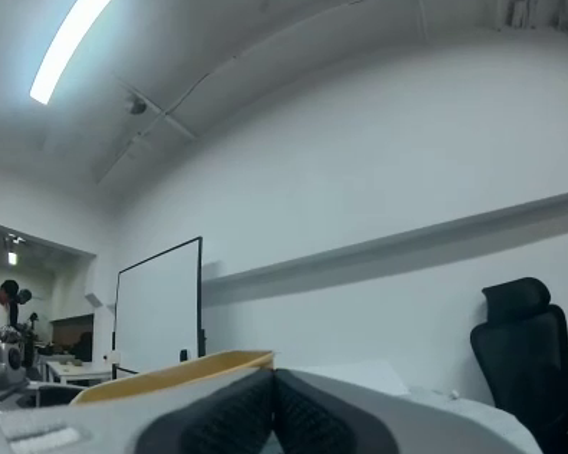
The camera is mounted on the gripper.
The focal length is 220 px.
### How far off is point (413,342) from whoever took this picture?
84.4 centimetres

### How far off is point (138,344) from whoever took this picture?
125.8 centimetres

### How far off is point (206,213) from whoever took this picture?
161.8 centimetres

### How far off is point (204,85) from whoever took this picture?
170.4 centimetres

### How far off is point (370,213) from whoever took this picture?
104.7 centimetres

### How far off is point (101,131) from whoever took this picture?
190.1 centimetres

